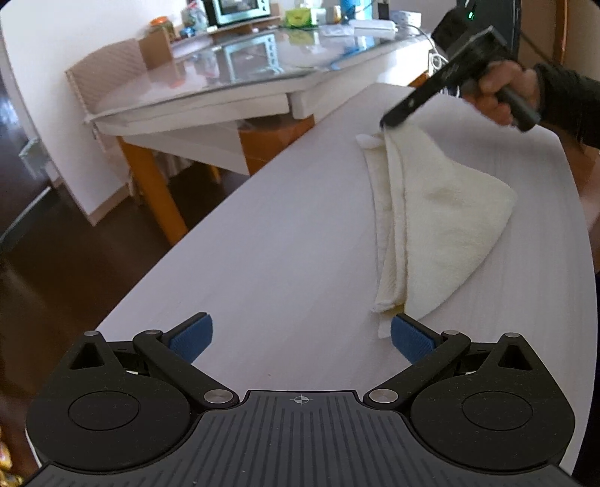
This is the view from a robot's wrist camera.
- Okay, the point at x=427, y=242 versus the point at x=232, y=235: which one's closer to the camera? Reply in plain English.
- That would be the point at x=427, y=242.
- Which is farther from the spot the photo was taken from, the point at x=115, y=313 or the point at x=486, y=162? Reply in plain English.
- The point at x=486, y=162 is more distant.
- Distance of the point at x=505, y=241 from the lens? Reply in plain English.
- Roughly 20.4cm from the viewpoint.
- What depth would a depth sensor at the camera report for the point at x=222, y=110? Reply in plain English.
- I'd say 31.8cm.
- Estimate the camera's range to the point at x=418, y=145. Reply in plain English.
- 30.0cm.
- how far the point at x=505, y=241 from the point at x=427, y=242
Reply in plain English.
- roughly 8.1cm
